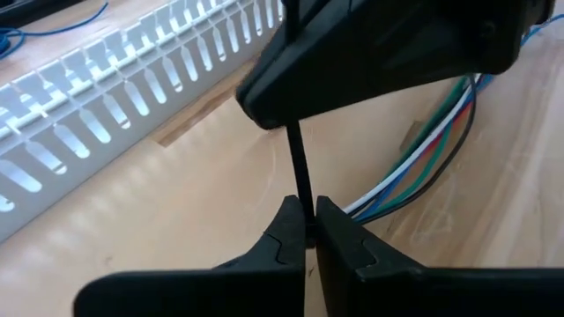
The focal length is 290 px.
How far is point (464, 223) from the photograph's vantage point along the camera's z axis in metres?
0.124

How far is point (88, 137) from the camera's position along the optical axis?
160 mm

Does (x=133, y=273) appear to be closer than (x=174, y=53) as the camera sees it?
Yes

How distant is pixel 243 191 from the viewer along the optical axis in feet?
0.493

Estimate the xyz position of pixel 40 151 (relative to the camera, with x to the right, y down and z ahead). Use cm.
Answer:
(-12.4, -0.5, 14.4)

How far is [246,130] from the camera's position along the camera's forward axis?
0.180 meters

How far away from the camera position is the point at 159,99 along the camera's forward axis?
0.185 m

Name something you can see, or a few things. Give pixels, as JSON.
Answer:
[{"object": "cables", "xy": [427, 172]}]

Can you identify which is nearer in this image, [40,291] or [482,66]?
[482,66]

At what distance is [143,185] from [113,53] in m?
0.101

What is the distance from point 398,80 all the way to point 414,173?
0.070 m

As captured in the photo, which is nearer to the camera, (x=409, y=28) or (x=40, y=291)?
(x=409, y=28)

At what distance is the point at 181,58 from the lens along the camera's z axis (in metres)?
0.186

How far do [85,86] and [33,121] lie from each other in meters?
0.029

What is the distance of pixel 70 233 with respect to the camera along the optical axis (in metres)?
0.147

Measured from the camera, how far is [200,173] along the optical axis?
0.531 ft

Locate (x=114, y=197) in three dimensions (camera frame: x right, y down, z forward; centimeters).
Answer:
(-9.6, 2.0, 15.9)

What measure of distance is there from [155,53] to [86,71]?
0.057m
